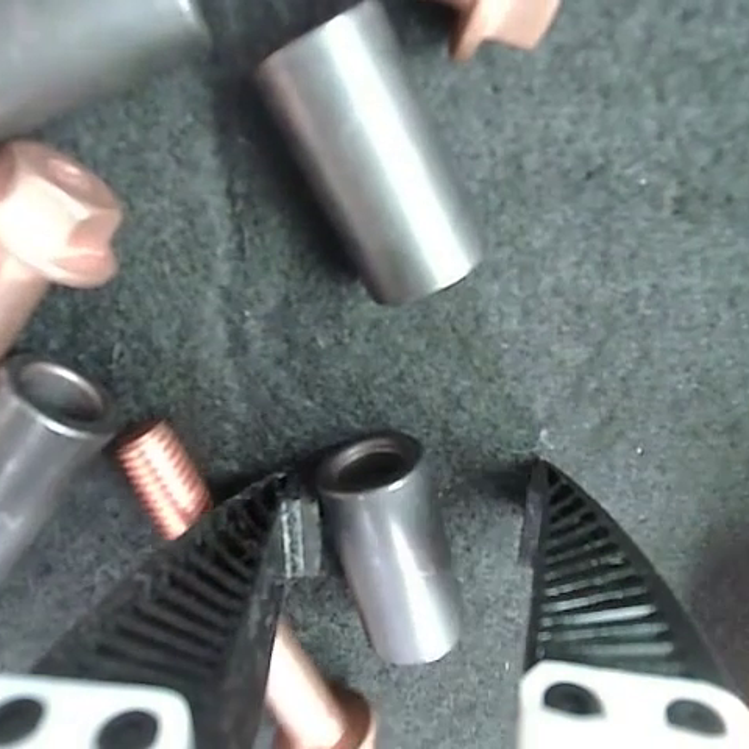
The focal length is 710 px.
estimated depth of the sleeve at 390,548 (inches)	5
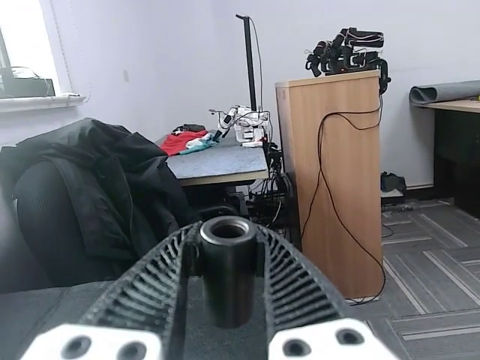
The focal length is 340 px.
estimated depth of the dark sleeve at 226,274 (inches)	5
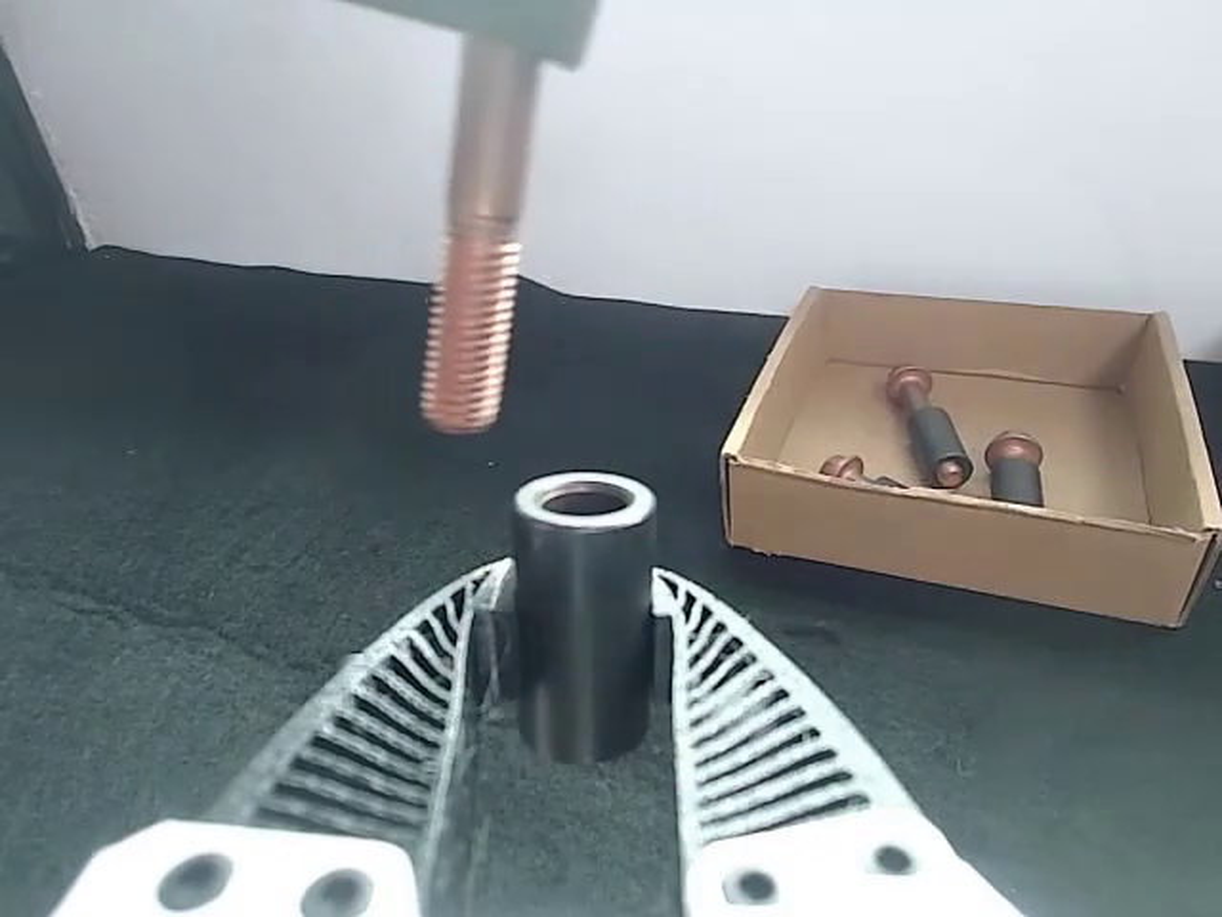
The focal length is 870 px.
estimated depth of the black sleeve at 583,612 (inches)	5
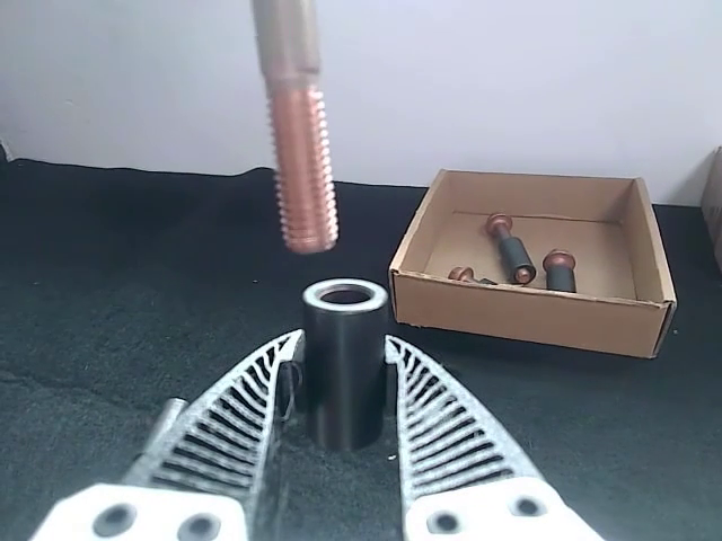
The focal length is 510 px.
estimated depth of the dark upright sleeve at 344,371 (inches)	5
